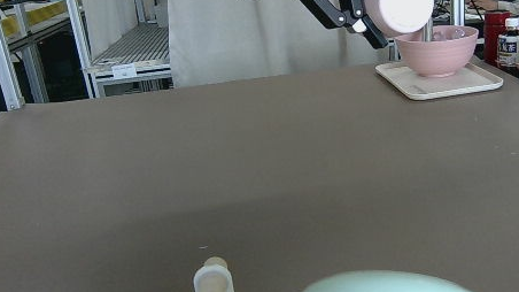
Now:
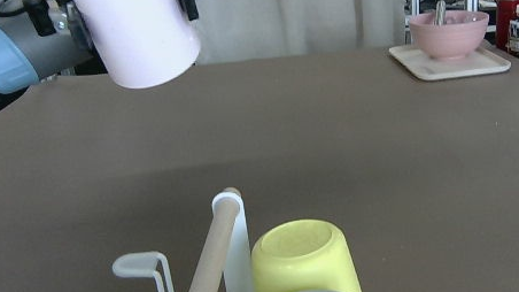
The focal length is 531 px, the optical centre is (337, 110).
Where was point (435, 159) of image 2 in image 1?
[436, 189]
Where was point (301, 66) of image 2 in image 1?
[285, 87]
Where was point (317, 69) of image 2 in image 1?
[302, 90]
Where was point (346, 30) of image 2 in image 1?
[328, 46]
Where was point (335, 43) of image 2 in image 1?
[318, 59]
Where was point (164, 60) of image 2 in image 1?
moved
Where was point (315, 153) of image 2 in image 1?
[305, 186]
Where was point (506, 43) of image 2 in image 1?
[496, 58]
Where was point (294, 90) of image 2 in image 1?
[279, 114]
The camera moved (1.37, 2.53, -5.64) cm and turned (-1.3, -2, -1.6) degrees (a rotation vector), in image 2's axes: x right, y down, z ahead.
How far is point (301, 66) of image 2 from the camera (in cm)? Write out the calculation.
Match in image 1: (285, 87)
Lens distortion: small
Corrected for the turn = (285, 87) rotated by (1.3, 2, 1.6) degrees = (304, 74)
Shift in y = 74 - 66 = 8 px, too small to triangulate
Depth ~ 136.1 cm
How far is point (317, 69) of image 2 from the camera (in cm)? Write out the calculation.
Match in image 1: (302, 90)
Lens distortion: small
Corrected for the turn = (302, 90) rotated by (1.3, 2, 1.6) degrees = (321, 77)
Shift in y = 77 - 69 = 8 px, too small to triangulate
Depth ~ 132.4 cm
